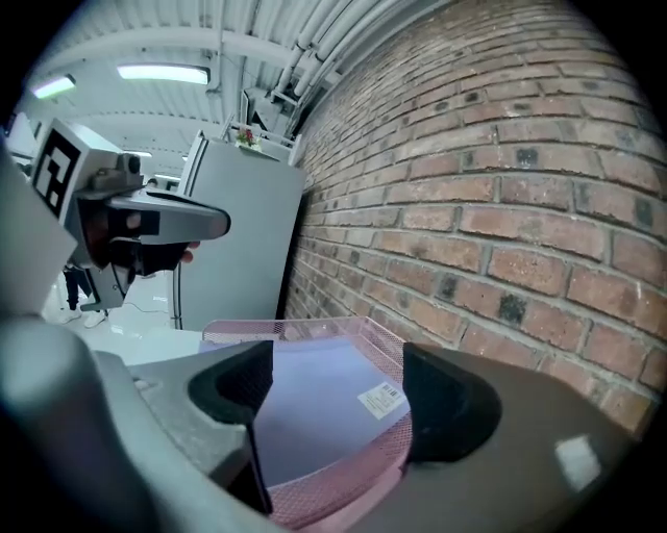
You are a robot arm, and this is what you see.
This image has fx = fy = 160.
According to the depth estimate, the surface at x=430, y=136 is 267 mm from the camera.
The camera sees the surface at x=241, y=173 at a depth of 570 mm.
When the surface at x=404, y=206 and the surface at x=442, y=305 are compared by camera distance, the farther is the surface at x=404, y=206.
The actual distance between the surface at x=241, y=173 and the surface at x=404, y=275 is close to 740 mm.
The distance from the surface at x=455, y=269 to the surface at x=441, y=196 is 141 mm.
